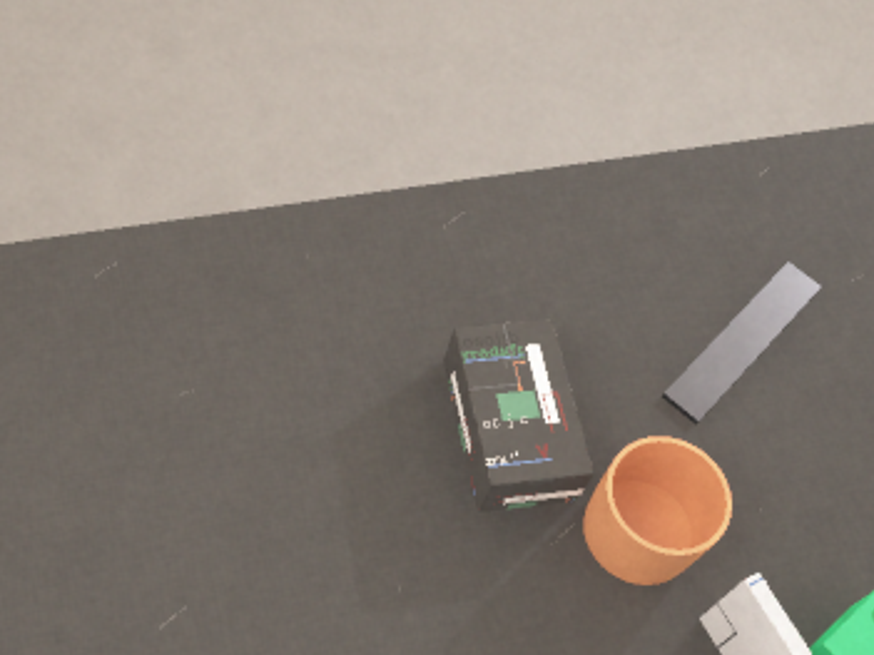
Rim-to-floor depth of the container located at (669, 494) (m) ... 0.060 meters
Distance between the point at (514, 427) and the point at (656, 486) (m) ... 0.120 meters
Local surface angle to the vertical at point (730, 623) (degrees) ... 0°
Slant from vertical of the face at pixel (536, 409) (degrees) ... 90°
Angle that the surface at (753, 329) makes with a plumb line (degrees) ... 90°
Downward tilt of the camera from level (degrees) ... 57°
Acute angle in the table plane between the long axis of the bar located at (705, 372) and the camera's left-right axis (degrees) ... 49°
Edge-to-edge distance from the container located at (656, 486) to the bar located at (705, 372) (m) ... 0.060 meters
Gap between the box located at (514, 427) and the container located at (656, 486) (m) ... 0.006 meters
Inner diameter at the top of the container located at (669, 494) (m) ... 0.077 meters
